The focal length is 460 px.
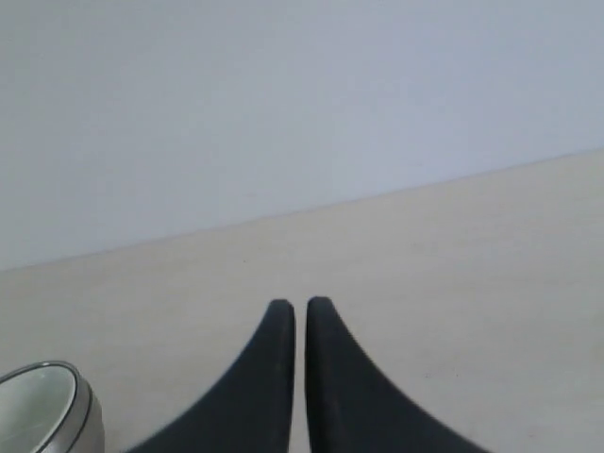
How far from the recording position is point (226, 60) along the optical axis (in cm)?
63.7

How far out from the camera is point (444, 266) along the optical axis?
489mm

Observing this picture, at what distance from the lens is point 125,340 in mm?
528

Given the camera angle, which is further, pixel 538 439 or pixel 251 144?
pixel 251 144

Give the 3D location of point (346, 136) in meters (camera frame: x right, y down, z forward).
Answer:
(0.066, -0.102, 0.664)

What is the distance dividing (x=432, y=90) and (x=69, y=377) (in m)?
0.525

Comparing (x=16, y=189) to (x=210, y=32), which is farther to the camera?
(x=16, y=189)

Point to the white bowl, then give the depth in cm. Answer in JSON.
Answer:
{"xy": [33, 402], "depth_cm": 39.8}

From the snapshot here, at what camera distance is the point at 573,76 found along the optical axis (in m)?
0.592

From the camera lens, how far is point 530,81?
601 millimetres

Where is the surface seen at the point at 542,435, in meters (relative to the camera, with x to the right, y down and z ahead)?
(0.155, 0.146, 0.301)

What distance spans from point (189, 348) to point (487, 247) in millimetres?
330

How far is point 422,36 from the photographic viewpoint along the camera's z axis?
59.4cm

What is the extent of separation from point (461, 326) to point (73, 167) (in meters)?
0.625

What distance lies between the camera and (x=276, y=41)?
0.618m

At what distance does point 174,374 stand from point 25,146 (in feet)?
1.609

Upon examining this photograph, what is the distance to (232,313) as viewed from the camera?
1.694ft

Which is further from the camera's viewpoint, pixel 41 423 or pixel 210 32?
pixel 210 32
